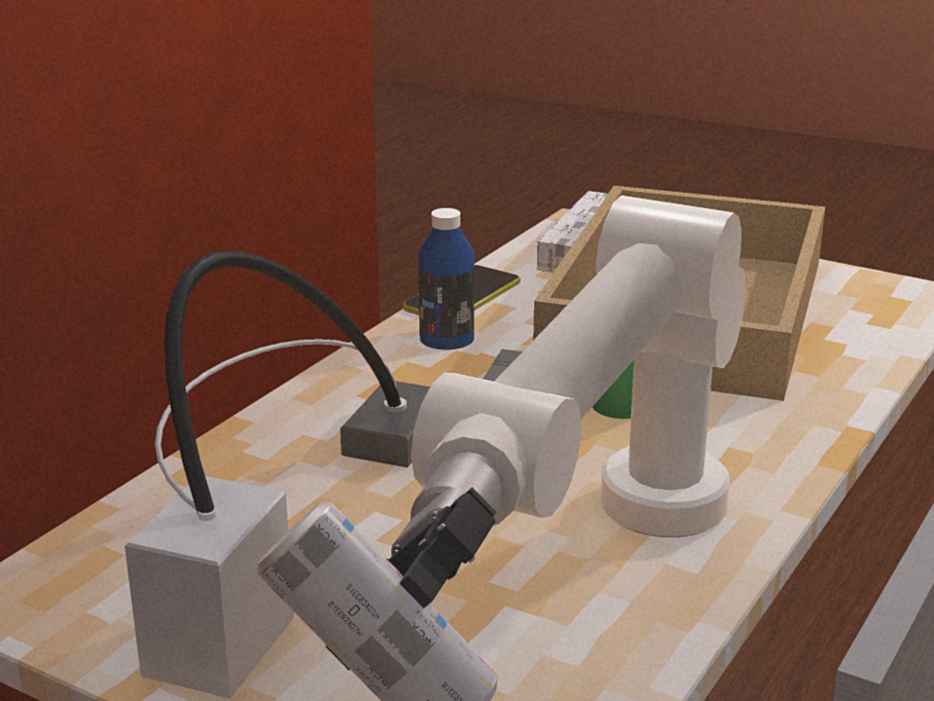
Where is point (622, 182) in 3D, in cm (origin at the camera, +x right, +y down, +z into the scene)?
(49.0, -53.0, 447.8)

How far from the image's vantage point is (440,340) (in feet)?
4.99

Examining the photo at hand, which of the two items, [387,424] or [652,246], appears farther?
[387,424]

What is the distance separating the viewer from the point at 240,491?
1040 millimetres

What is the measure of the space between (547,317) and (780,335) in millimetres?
236

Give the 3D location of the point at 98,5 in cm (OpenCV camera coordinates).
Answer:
(-40.1, -37.5, 154.4)

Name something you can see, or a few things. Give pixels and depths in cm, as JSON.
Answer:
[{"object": "bottle", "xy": [447, 284], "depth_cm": 149.2}]

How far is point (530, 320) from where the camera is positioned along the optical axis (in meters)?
1.59

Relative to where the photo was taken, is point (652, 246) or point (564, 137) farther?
point (564, 137)

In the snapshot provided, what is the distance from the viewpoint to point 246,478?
4.206 feet

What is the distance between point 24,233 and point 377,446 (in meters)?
0.50

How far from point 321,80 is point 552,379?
104.8 centimetres

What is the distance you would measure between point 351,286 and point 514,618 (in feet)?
3.52

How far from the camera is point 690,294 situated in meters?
1.07

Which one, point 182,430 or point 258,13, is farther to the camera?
point 258,13

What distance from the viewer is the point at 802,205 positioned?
171.4 cm

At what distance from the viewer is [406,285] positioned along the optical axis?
146.71 inches

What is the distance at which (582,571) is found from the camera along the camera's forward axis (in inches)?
45.20
